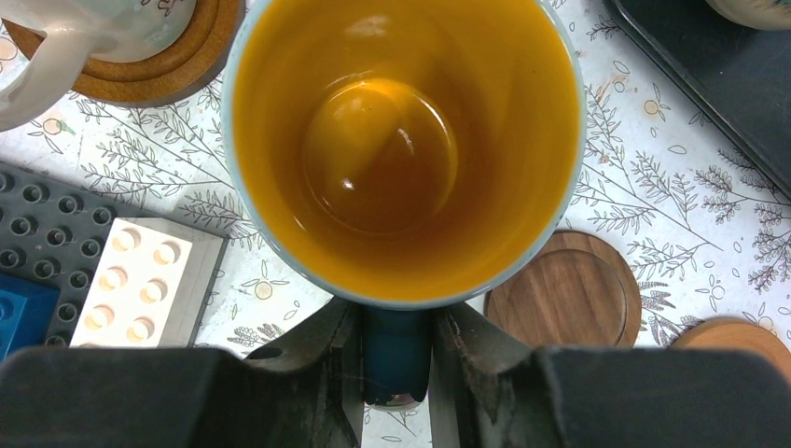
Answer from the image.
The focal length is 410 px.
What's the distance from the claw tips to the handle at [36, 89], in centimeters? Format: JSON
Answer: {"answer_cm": 13.2}
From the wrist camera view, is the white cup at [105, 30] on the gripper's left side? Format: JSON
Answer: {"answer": true}
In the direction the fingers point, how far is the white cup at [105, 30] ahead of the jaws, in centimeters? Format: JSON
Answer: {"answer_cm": 8.0}
